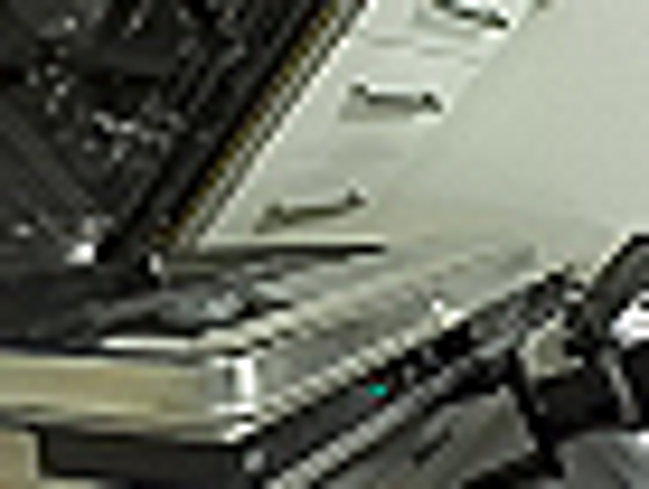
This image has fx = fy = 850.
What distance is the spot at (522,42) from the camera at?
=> 149.3 cm.
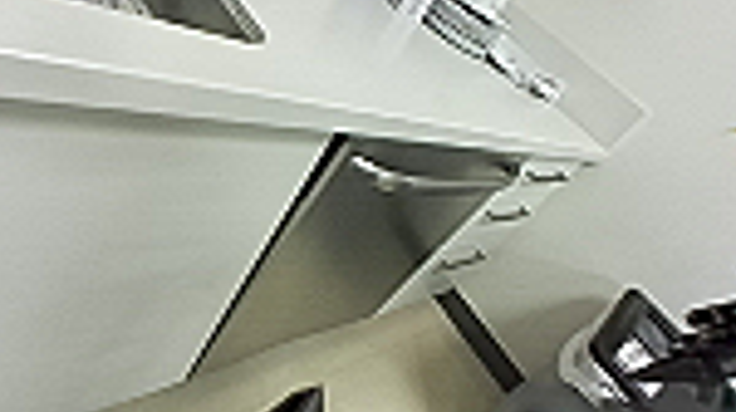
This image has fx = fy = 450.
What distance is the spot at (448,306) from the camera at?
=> 186.1 cm.
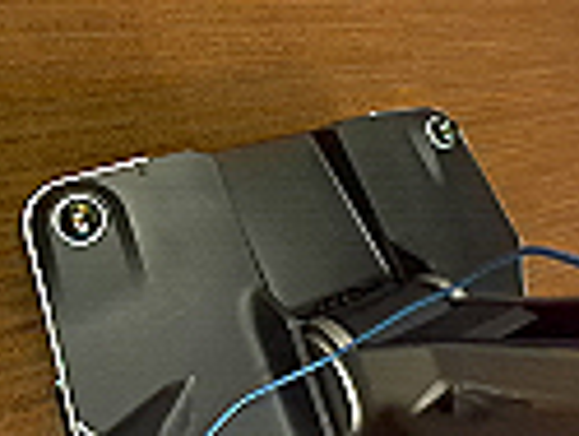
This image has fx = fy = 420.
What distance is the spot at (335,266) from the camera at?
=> 56.1 cm.
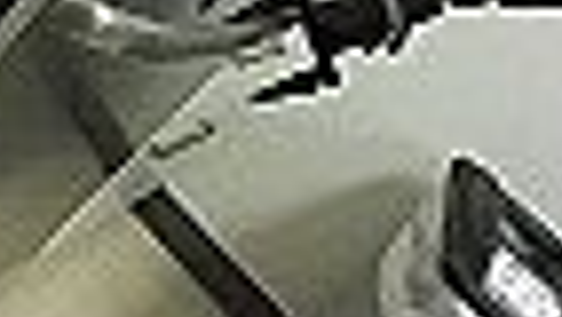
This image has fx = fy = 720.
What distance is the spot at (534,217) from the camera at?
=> 144.4 cm.
